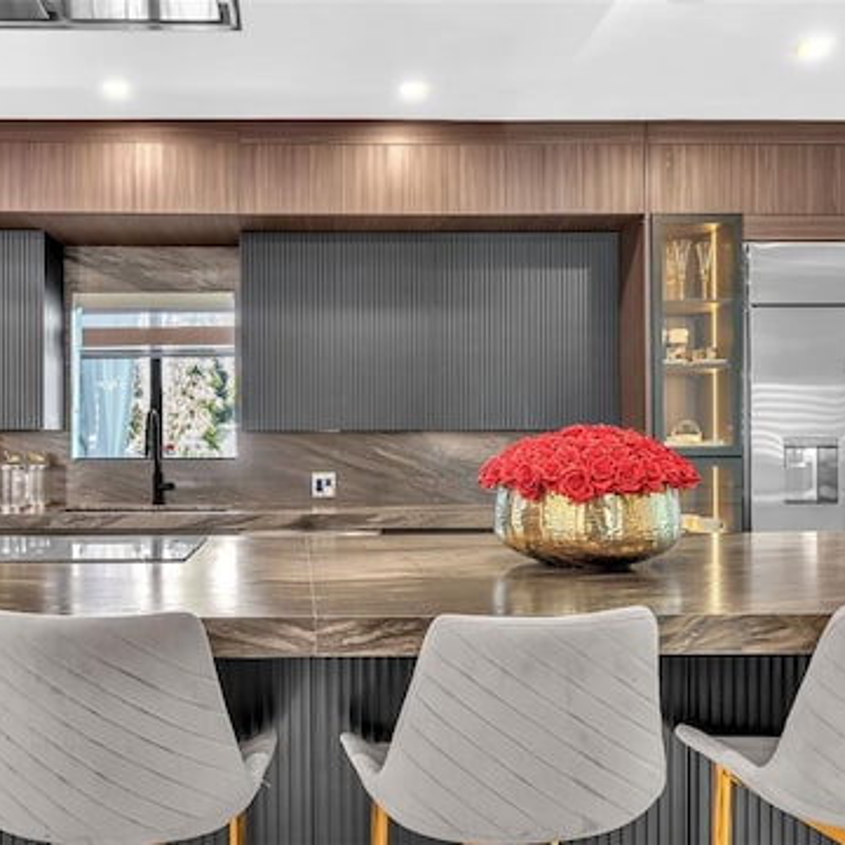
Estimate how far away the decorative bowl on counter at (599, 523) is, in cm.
178.5
